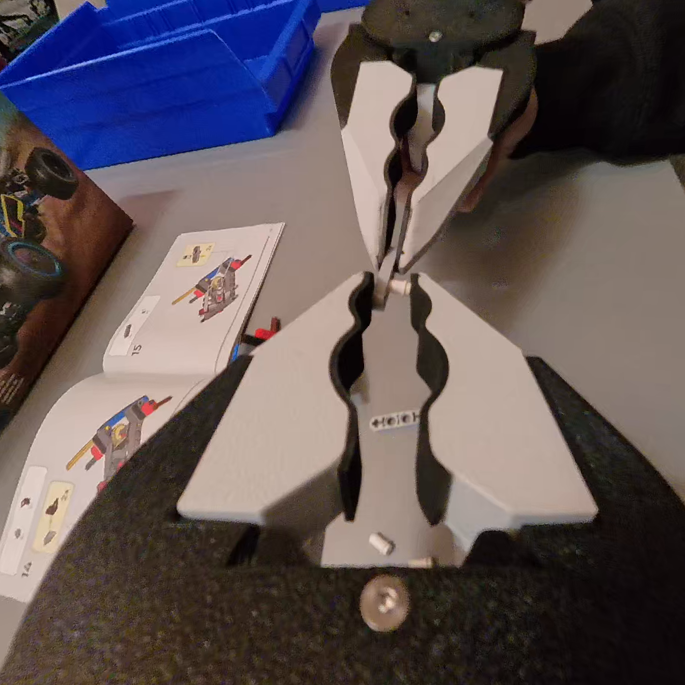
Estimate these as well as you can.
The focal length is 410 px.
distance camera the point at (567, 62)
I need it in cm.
22.5 cm
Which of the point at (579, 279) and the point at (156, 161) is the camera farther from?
the point at (156, 161)
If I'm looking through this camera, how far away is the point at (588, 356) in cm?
19.5 cm
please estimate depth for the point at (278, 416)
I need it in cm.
8.3 cm
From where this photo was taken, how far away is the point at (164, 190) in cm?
42.8 cm
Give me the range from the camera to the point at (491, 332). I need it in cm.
10.0 cm
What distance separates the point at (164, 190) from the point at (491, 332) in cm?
41.9 cm
